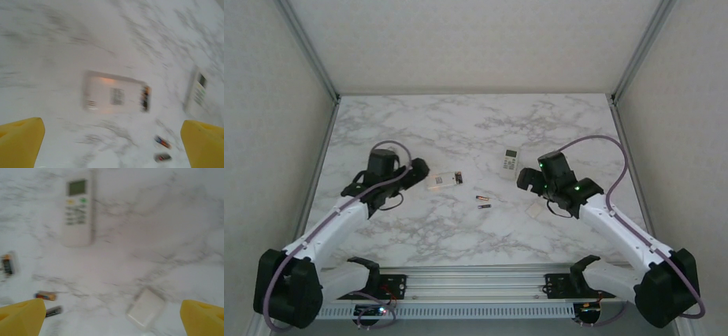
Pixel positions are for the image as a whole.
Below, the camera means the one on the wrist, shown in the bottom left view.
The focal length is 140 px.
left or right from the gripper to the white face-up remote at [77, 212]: left
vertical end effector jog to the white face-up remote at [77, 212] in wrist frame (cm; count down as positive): -3.8
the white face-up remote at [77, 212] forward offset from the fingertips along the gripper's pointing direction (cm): 16.9
